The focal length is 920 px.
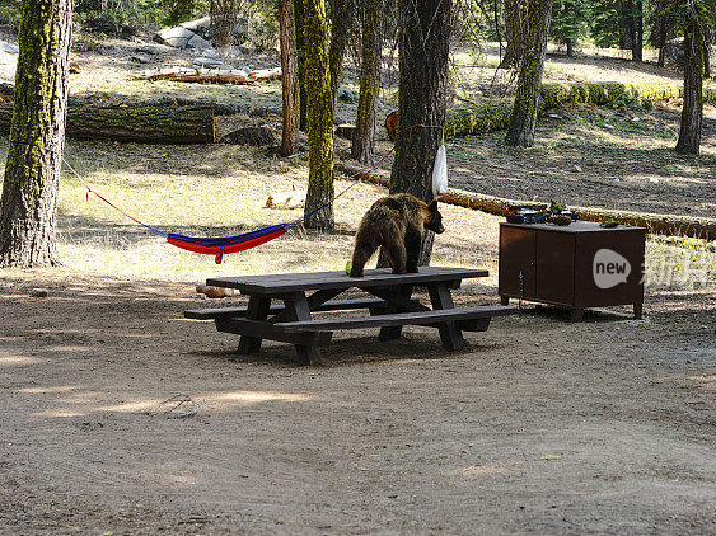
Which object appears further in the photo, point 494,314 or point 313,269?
point 313,269

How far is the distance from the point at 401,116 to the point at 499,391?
5.80 m

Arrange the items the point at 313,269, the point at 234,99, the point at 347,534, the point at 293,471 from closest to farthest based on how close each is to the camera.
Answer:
the point at 347,534 → the point at 293,471 → the point at 313,269 → the point at 234,99

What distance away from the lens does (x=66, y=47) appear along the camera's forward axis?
466 inches

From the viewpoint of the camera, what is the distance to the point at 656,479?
4.56 meters

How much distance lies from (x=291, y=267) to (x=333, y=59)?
7.77m

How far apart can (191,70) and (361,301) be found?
20.3 meters

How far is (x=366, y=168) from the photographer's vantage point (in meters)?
20.6

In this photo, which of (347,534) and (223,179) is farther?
(223,179)

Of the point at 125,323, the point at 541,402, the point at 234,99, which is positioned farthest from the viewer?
the point at 234,99

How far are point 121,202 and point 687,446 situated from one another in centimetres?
1362

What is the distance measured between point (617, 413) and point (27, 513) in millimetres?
3637

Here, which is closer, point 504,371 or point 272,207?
point 504,371

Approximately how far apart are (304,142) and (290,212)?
4.71 metres

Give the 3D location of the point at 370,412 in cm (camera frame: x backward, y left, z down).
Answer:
(-610, -8, 96)

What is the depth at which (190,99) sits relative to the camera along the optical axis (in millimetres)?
23195

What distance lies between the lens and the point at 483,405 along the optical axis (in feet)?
20.4

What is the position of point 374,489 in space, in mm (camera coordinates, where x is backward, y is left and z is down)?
(-4578, -82, 1103)

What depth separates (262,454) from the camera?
512 cm

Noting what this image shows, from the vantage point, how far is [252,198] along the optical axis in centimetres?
1808

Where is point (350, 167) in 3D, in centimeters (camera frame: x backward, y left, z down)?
(-2031, 17, -223)

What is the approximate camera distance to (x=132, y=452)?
5105 millimetres

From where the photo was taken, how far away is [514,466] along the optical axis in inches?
190
